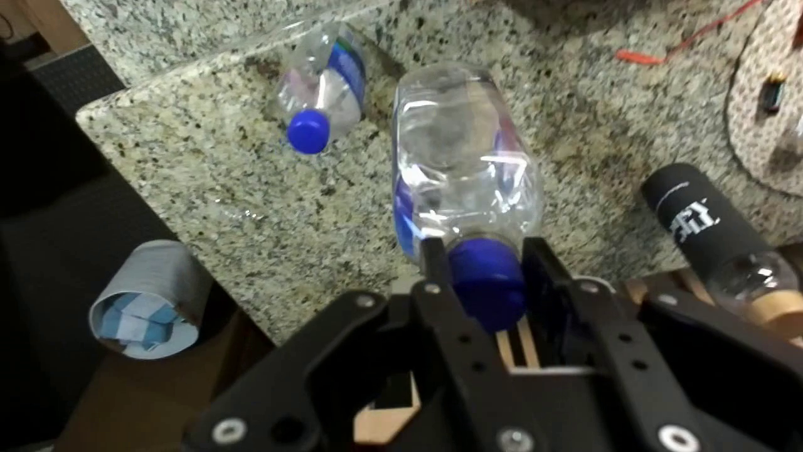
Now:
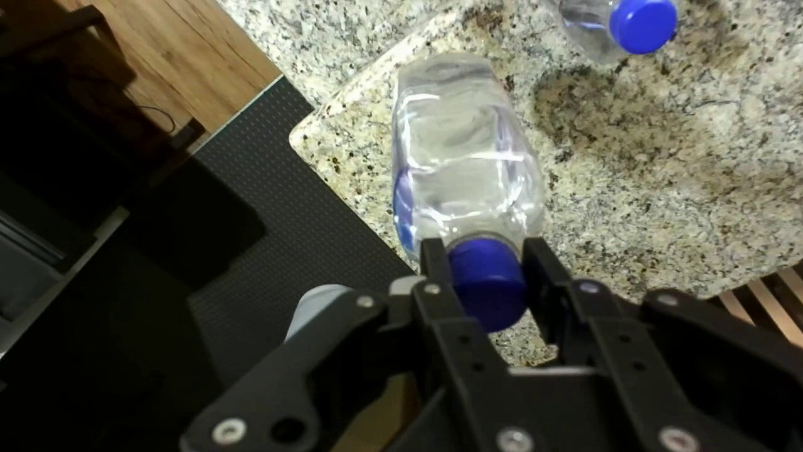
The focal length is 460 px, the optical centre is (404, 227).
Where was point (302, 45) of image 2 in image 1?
[116, 27]
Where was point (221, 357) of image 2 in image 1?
[31, 293]
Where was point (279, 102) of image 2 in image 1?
hidden
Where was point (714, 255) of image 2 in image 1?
hidden
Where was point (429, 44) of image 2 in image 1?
[214, 73]
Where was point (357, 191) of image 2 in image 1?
[142, 177]
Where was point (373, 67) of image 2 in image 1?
[164, 76]
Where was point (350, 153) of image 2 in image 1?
[136, 143]
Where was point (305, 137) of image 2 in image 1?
[91, 118]
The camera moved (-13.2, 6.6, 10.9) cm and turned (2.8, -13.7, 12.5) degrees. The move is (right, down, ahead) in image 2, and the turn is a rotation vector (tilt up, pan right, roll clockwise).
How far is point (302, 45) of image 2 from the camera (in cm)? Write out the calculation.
In image 1: (116, 27)
Lens distortion: small
With the camera's turn undone = (116, 27) rotated by (-2.8, 13.7, -12.5) degrees = (226, 121)
Parallax in x = 226 - 302 = -76 px
Pixels from centre = 226 - 404 = -178 px
Depth = (focal length * move right - pixels from centre * move ahead) / parallax = (460 * (-13.2) - (-178) * 10.9) / (-76) = (-6072 - (-1940.2)) / (-76) = -4131.8 / (-76) = 54.4 cm
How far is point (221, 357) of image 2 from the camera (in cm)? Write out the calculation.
In image 1: (31, 293)
Lens distortion: small
With the camera's turn undone = (31, 293) rotated by (-2.8, 13.7, -12.5) degrees = (204, 364)
Parallax in x = 204 - 221 = -17 px
Pixels from centre = 204 - 404 = -200 px
Depth = (focal length * move right - pixels from centre * move ahead) / parallax = (460 * (-13.2) - (-200) * 10.9) / (-17) = (-6072 - (-2180)) / (-17) = -3892 / (-17) = 228.9 cm
